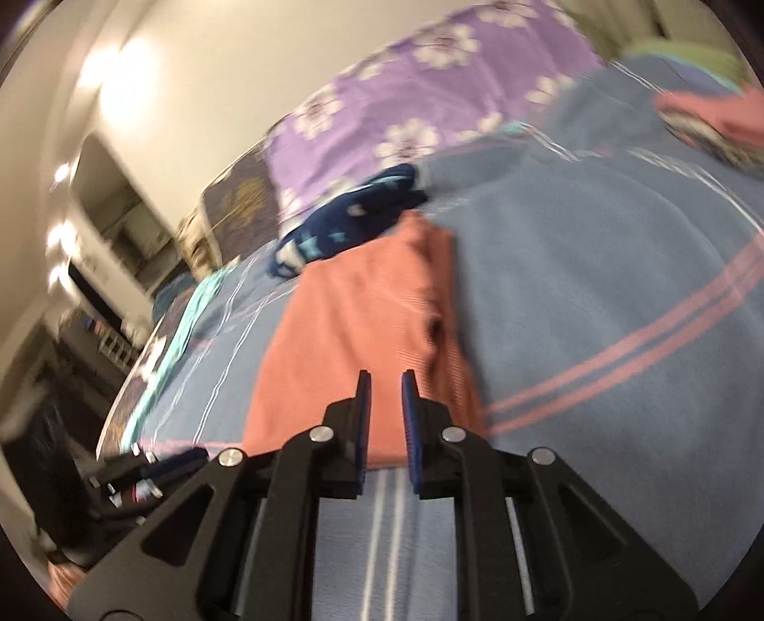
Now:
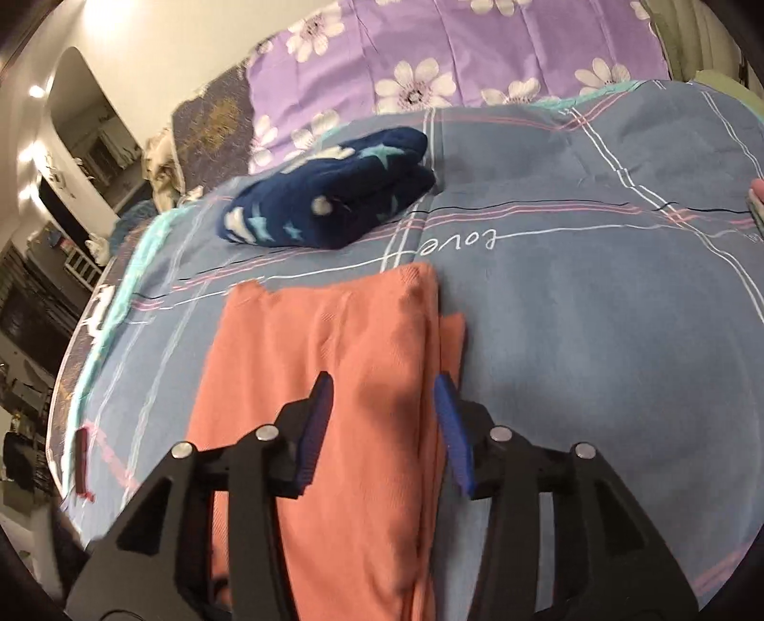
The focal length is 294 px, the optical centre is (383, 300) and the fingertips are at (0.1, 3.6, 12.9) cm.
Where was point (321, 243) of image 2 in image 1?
[360, 236]
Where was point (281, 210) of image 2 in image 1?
[325, 225]
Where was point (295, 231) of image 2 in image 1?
[339, 234]
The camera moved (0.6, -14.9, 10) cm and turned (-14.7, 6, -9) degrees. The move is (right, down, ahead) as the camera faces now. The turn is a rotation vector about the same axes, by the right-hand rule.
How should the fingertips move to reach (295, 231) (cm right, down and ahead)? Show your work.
Match in image 1: (339, 234)
Lens distortion: small
Corrected for the turn = (339, 234) rotated by (14.7, -6, 9) degrees = (319, 136)
Parallax in y = 136 - 231 = -95 px
Pixels from centre = 136 - 300 = -164 px
Depth = (focal length * move down - pixels from centre * move ahead) / parallax = (294 * (-14.9) - (-164) * 10) / (-95) = (-4380.6 - (-1640)) / (-95) = -2740.6 / (-95) = 28.8 cm
Right of the camera: about -9.0 cm
Down from the camera: about -7.2 cm
From the fingertips = (right, down, depth) - fingertips = (-9.0, -7.2, 28.8) - (0.1, 3.6, 12.9) = (-9.1, -10.8, 15.9) cm
Would closing now pinch that exact spot? no
